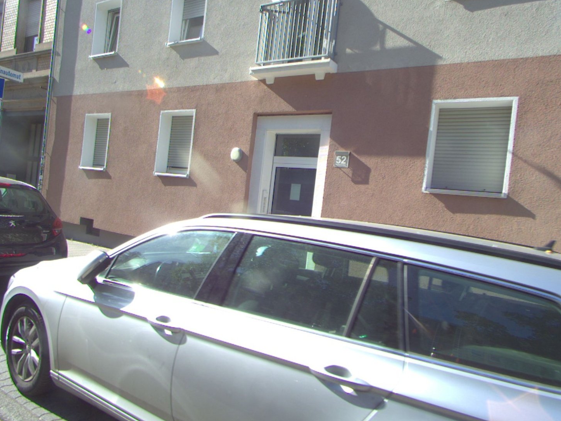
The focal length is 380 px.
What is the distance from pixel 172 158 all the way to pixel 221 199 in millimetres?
2009

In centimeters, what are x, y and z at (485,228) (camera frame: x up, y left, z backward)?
(-24, -282, -522)

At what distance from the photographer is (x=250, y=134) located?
290 inches

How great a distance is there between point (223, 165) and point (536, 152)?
524cm

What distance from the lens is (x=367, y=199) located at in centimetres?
610

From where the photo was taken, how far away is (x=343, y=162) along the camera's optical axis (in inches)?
250

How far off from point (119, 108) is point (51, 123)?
2.95 m

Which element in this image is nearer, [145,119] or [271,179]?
[271,179]

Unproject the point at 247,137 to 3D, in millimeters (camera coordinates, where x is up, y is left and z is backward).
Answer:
(1350, 626, -7391)

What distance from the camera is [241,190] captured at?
24.3ft

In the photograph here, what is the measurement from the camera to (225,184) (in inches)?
300

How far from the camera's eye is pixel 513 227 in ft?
16.5

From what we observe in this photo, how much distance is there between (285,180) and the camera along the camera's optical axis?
295 inches

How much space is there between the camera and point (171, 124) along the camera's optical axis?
8.97m

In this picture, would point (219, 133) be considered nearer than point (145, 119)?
Yes

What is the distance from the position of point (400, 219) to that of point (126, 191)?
6.51 m

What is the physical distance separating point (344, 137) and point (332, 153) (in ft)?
0.99

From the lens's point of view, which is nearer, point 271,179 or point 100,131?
point 271,179

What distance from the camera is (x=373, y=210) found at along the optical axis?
6.03 m

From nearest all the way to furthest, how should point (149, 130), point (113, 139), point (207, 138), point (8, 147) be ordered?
point (207, 138), point (149, 130), point (113, 139), point (8, 147)

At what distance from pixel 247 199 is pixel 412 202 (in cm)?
313

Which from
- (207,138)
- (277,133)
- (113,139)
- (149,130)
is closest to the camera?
(277,133)

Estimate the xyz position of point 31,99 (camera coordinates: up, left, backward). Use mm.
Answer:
(3232, 7537, -11754)
